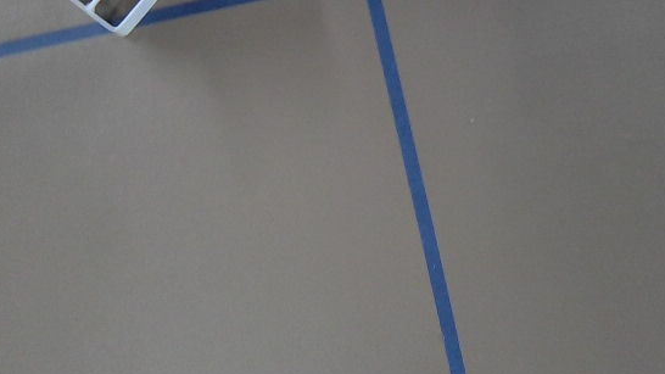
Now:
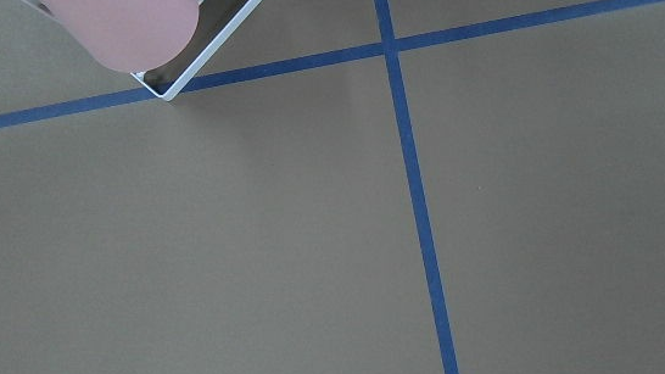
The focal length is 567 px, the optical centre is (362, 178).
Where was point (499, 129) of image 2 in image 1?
[491, 57]
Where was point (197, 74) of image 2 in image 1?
[156, 6]
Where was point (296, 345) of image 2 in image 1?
[274, 300]
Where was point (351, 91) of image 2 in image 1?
[326, 20]
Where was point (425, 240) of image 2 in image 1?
[412, 181]
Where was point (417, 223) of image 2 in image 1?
[403, 163]
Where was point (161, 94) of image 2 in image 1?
[115, 27]
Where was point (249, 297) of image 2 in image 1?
[220, 250]
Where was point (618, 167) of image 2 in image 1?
[621, 95]
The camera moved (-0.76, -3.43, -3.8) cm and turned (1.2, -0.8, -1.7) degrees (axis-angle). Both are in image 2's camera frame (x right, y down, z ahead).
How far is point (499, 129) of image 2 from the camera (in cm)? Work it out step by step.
In image 1: (491, 57)
Lens distortion: small
With the camera's turn undone = (491, 57) rotated by (-1.2, 0.8, 1.7) degrees = (502, 73)
Disparity in y = 73 - 129 = -56 px
Pixels from centre = 73 - 178 = -105 px
Depth = (focal length × move down - pixels from centre × move ahead) / disparity = (567 × (-3.43) - (-105) × (-3.8)) / (-56) = (-1944.81 - 399) / (-56) = -2343.81 / (-56) = 41.9 cm
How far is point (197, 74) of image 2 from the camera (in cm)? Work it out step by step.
In image 1: (156, 6)
Lens distortion: small
With the camera's turn undone = (156, 6) rotated by (-1.2, 0.8, 1.7) degrees = (171, 14)
Disparity in y = 14 - 74 = -60 px
Pixels from centre = 14 - 178 = -164 px
Depth = (focal length × move down - pixels from centre × move ahead) / disparity = (567 × (-3.43) - (-164) × (-3.8)) / (-60) = (-1944.81 - 623.2) / (-60) = -2568.01 / (-60) = 42.8 cm
